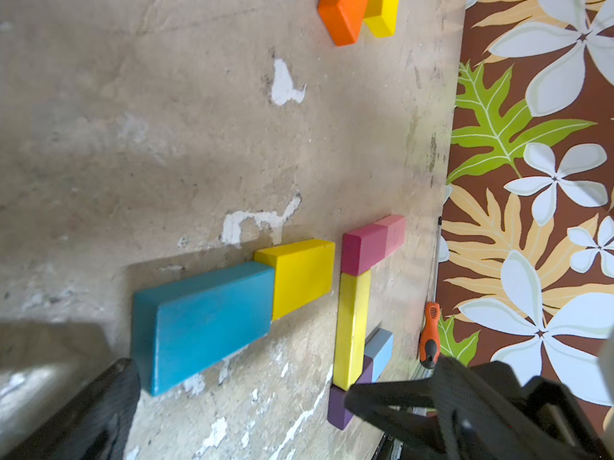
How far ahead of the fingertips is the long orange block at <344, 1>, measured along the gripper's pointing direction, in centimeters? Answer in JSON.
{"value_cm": 13.5}

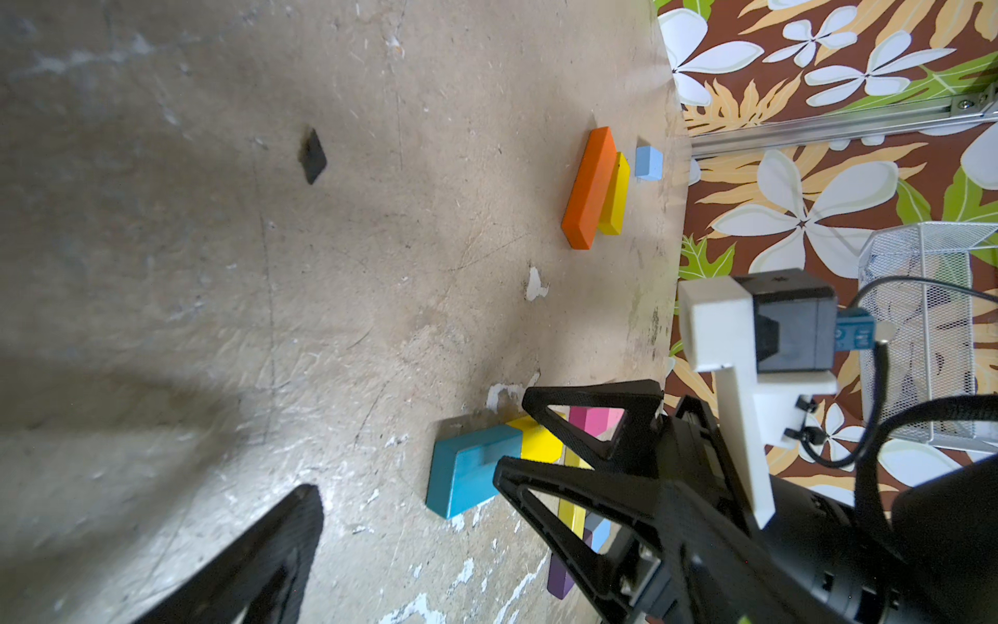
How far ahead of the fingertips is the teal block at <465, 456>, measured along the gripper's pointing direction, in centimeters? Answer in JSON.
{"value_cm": 5.5}

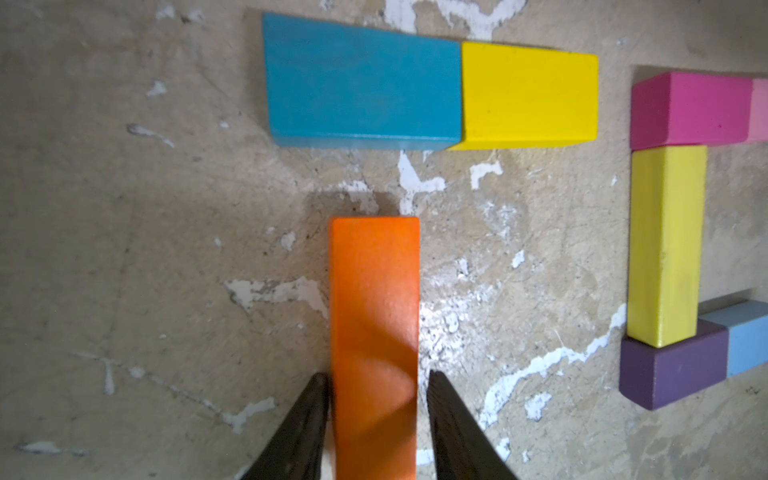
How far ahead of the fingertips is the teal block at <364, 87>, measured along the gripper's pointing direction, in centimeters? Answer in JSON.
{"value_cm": 2.7}

